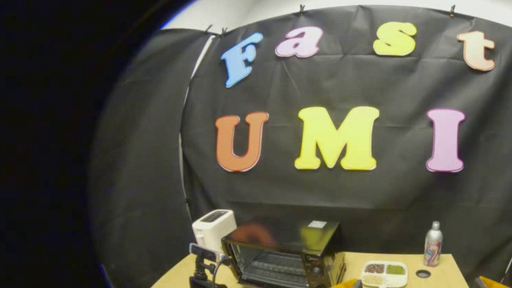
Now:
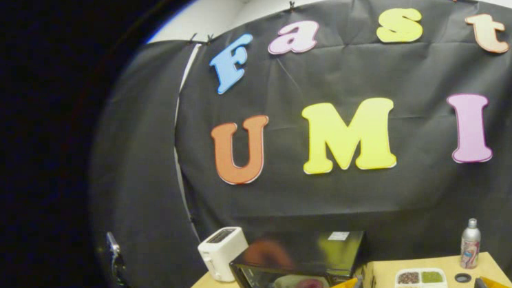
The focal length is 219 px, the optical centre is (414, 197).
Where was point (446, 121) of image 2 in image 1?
[424, 133]
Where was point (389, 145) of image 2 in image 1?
[371, 149]
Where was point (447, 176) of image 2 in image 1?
[420, 182]
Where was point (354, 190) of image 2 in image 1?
[336, 187]
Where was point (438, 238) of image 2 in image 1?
[407, 237]
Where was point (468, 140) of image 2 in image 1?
[442, 152]
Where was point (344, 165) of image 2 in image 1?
[330, 163]
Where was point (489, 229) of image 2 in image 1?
[456, 234]
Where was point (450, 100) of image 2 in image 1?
[430, 114]
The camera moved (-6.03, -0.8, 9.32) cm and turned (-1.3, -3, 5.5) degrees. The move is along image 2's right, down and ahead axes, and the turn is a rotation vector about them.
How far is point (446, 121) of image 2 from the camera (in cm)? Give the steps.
In image 1: (424, 133)
Lens distortion: too large to triangulate
Estimated depth ≈ 75.2 cm
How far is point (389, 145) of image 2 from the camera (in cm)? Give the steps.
In image 1: (371, 149)
Lens distortion: too large to triangulate
Estimated depth ≈ 76.8 cm
